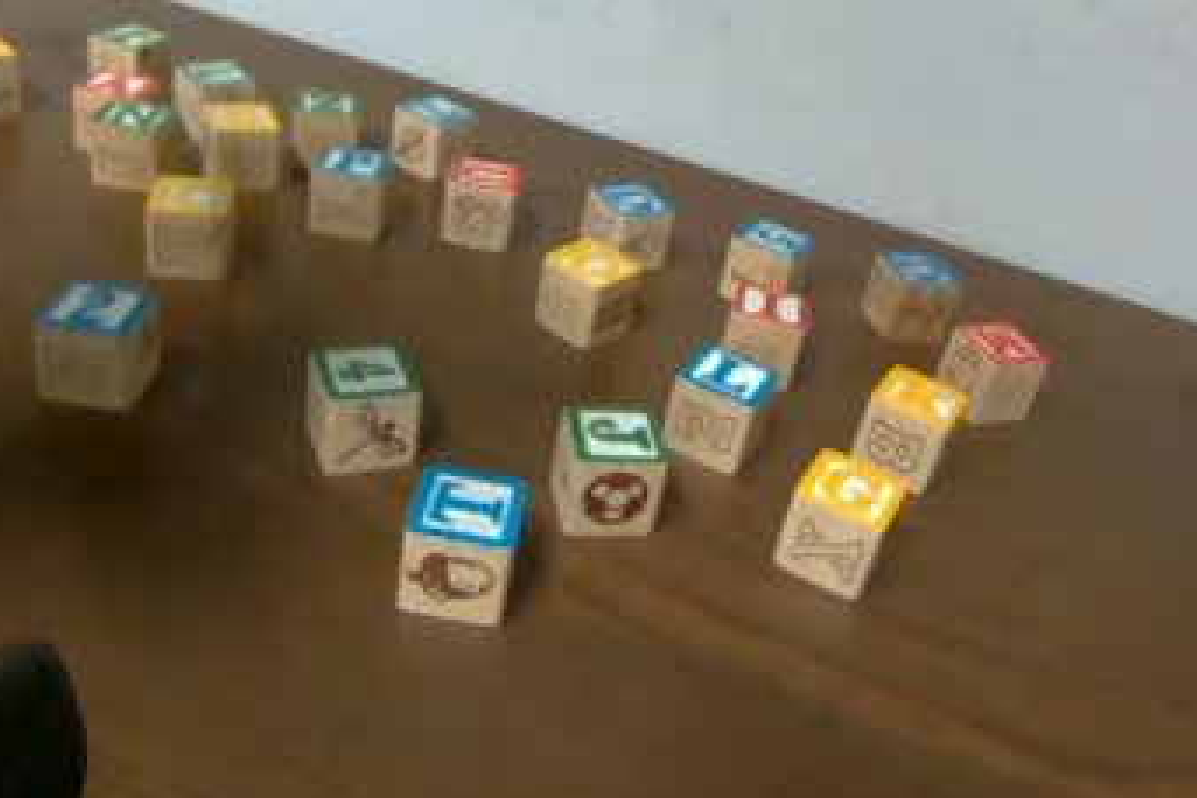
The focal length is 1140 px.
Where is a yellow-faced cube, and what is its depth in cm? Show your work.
Pixel: (845, 502)
Edges: (812, 584), (862, 464)
Apparent size = sqrt((862 - 812)**2 + (584 - 464)**2) = 130 px
Real size ~ 4.2 cm
Distance from the camera = focal length * real size / apparent size = 1140 * 4.2 / 130 = 36.8 cm
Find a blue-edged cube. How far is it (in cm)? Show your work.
Pixel: (463, 519)
Edges: (446, 616), (475, 475)
Apparent size = sqrt((475 - 446)**2 + (616 - 475)**2) = 144 px
Real size ~ 4.0 cm
Distance from the camera = focal length * real size / apparent size = 1140 * 4.0 / 144 = 31.7 cm
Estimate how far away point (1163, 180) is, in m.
0.57
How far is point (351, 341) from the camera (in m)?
0.43
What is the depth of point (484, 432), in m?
0.40
